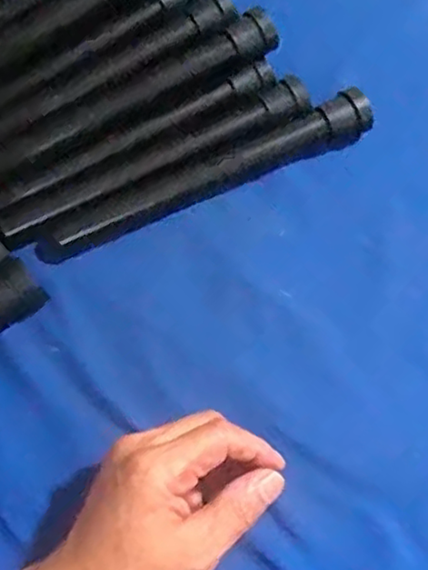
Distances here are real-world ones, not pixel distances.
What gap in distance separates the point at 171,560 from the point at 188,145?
0.28 meters

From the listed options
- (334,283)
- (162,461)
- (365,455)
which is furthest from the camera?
(334,283)

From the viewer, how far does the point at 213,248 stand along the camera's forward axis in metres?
0.44

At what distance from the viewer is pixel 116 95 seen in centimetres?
46.1

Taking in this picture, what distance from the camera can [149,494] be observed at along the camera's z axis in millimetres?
310

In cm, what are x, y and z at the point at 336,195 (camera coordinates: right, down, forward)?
(8.7, -6.4, 45.0)

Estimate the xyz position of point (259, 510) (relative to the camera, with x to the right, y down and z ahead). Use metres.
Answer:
(0.023, 0.115, 0.336)

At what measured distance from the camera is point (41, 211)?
44.5cm

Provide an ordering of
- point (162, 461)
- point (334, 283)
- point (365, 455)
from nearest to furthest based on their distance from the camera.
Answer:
1. point (162, 461)
2. point (365, 455)
3. point (334, 283)

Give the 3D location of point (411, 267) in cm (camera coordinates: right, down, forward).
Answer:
(13.0, -1.2, 42.3)

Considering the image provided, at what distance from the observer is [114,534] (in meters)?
0.31

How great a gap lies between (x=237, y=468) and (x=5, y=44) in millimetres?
335

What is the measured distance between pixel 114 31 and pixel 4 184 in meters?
0.14

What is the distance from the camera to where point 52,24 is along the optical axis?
0.45 m

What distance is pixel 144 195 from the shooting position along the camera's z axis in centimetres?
45.5

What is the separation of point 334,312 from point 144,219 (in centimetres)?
14.9

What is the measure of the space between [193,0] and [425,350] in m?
0.30

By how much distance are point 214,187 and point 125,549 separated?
252 mm

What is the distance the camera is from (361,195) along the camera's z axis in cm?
44.9

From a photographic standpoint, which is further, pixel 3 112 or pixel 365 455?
pixel 3 112

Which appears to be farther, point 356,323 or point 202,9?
point 202,9

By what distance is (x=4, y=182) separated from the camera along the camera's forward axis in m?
0.44

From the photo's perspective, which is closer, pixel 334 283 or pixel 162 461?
pixel 162 461
